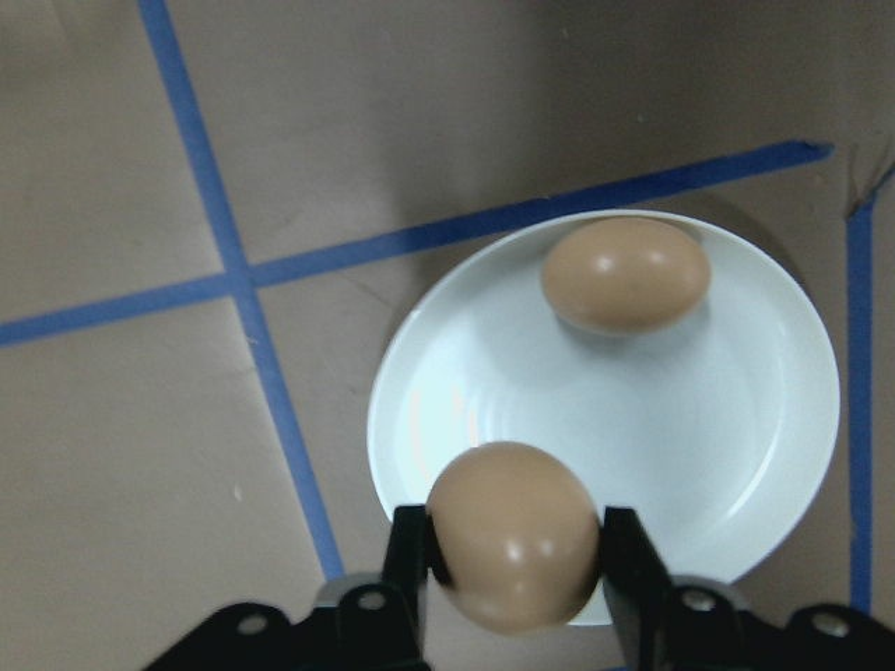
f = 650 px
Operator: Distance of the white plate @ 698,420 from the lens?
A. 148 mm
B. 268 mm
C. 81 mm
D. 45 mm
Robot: B. 268 mm
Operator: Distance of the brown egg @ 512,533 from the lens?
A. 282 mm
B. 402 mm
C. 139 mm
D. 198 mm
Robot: C. 139 mm
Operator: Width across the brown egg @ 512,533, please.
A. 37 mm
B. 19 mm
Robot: A. 37 mm
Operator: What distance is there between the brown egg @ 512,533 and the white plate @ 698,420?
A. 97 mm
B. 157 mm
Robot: B. 157 mm
